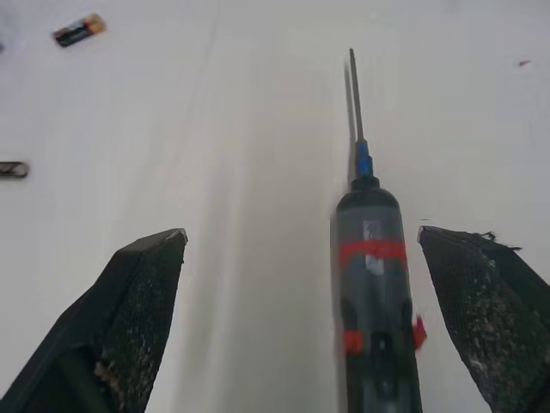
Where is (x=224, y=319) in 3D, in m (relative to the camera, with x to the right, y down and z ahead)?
(-0.029, 0.064, 0.195)

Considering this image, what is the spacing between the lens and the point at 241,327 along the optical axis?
19.2 centimetres

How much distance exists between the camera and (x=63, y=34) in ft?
1.05

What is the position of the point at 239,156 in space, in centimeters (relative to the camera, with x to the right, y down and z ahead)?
(-2.5, -3.7, 23.5)

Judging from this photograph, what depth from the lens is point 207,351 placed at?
0.19 metres

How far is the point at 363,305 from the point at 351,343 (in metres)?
0.02

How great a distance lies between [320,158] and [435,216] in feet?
0.26

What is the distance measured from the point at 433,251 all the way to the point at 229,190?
15.4cm

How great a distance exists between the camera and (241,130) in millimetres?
243

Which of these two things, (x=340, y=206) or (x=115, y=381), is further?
(x=340, y=206)

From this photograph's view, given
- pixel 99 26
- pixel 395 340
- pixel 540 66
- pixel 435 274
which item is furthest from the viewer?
pixel 99 26

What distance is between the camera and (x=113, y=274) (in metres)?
0.07

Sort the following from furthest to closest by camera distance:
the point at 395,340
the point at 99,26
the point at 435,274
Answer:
the point at 99,26, the point at 395,340, the point at 435,274

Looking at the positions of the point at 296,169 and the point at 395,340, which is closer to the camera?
the point at 395,340

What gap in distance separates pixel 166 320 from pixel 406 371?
0.374ft

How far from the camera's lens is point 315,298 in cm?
19.0

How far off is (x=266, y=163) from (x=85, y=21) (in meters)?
0.24

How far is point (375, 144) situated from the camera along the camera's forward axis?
215 millimetres

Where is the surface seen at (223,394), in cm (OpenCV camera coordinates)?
(-2.8, 9.9, 18.0)

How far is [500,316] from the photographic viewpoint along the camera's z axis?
0.07 metres

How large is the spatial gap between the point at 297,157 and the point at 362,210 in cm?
7.0

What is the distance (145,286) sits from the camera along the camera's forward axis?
0.241 feet

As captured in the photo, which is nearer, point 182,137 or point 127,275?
point 127,275
